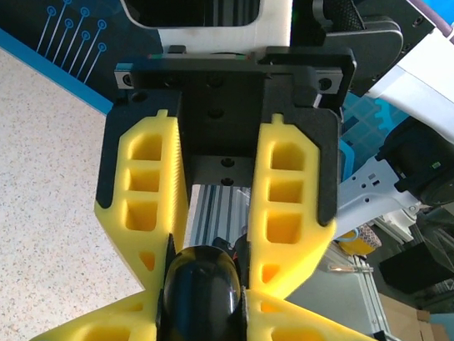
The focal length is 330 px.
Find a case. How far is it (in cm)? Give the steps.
Position in the image: (202, 310)
Endpoints: (157, 317), (243, 317)
Size in the image = 243 - 157 = 86 px
Real size ≈ 2.0 cm
Distance from the camera = focal length × real size / size in the image = 330 × 2.0 / 86 = 7.7 cm
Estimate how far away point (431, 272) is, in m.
2.756
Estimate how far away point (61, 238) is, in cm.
45.7
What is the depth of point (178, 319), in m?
0.072
